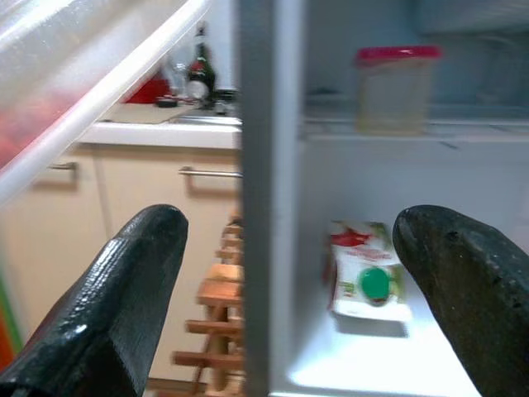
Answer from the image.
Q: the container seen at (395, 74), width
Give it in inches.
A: ~2.4 in
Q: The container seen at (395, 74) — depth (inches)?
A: ~11.5 in
